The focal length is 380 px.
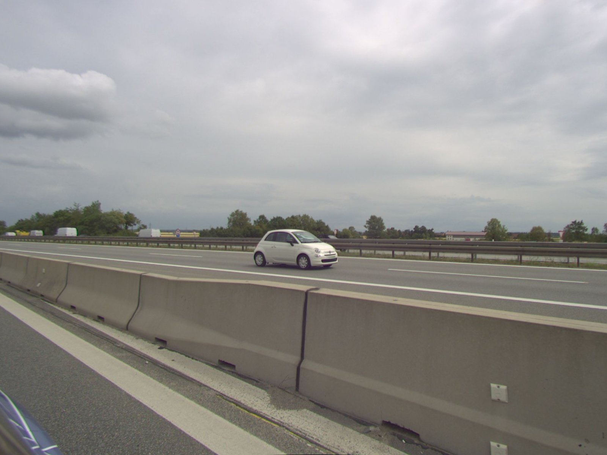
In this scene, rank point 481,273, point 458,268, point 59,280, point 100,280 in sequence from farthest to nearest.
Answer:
point 458,268 → point 481,273 → point 59,280 → point 100,280

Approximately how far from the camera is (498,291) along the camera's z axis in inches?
341

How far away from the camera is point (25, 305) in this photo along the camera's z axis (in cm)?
801

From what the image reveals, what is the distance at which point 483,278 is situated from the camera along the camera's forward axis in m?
11.0

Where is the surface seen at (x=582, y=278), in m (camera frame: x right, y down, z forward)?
(8.14, 1.45, 10.69)

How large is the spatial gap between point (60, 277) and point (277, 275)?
20.4ft

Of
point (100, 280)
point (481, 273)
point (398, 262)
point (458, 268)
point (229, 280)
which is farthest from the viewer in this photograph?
point (398, 262)

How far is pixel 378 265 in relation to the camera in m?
15.7

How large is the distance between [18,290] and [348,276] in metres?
8.94

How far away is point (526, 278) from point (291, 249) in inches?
333

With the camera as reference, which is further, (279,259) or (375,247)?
(375,247)

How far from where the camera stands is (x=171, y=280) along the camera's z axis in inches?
479

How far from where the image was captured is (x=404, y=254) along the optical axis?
848 inches

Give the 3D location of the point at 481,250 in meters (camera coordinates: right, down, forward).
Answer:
(7.82, 0.97, 16.33)

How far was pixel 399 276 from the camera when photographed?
12.0 meters

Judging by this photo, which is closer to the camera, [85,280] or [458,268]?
[85,280]

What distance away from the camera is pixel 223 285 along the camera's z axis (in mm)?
10550

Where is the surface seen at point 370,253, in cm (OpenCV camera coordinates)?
(418, 155, 2332)

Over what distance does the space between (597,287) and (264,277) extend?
9.00 meters

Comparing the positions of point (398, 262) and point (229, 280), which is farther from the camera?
point (398, 262)

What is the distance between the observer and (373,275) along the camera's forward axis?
40.4ft

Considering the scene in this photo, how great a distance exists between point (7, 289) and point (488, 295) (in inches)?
479

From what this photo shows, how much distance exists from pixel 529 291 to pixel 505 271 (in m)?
4.80
